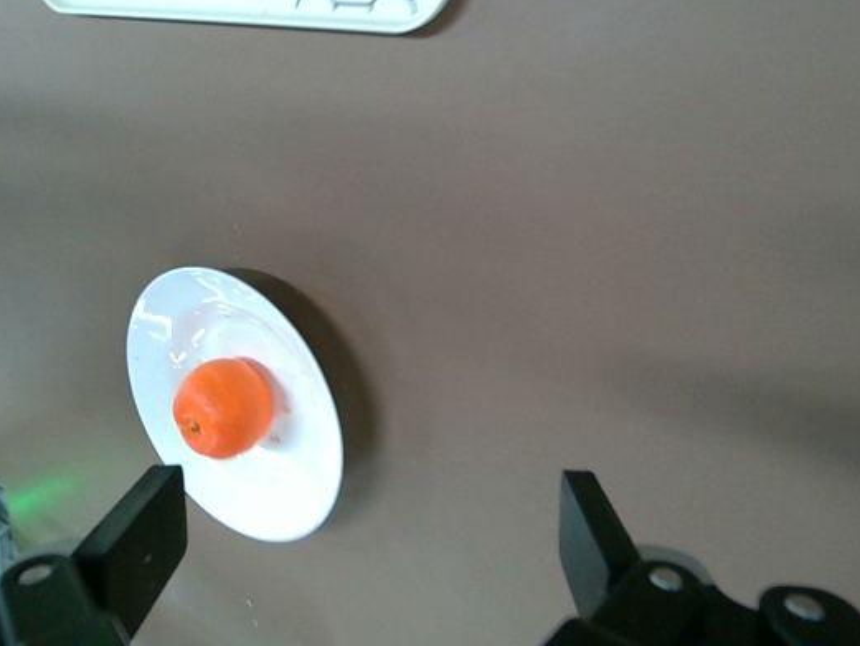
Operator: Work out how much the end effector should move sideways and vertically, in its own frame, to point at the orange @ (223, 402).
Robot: left by 128 millimeters / down by 82 millimeters
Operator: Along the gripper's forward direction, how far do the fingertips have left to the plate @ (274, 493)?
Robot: 327 millimeters
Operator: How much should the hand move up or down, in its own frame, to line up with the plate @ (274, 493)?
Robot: down by 171 millimeters
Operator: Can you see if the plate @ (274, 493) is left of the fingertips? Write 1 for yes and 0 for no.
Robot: 1
